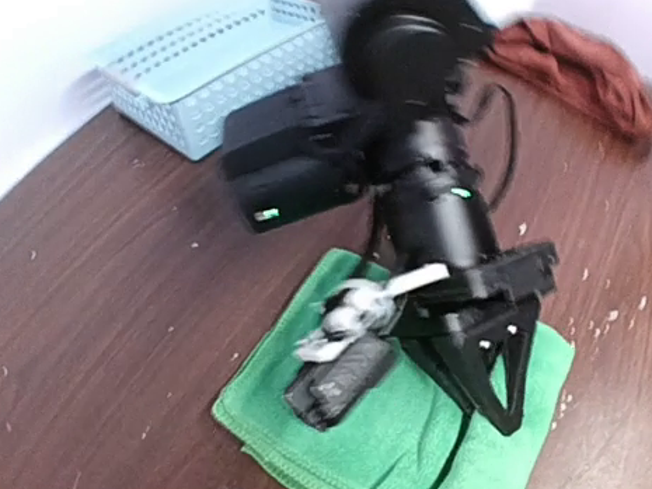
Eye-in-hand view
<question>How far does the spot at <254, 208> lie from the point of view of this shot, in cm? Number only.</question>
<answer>24.4</answer>
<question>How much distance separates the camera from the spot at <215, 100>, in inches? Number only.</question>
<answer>16.7</answer>
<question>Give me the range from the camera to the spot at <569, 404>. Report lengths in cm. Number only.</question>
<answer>26.7</answer>
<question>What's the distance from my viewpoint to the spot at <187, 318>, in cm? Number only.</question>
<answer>34.3</answer>
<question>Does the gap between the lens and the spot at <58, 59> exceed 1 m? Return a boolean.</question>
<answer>False</answer>
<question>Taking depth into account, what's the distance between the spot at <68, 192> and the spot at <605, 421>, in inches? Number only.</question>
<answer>20.9</answer>
